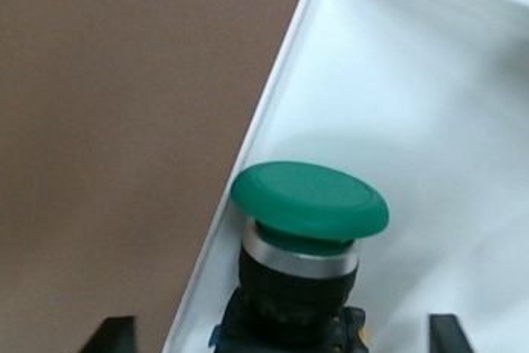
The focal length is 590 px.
The button @ <295, 318>: how do the jaws need to move on all three axes to get there?
=> Right by 0.5 centimeters; up by 1.8 centimeters; back by 2.9 centimeters
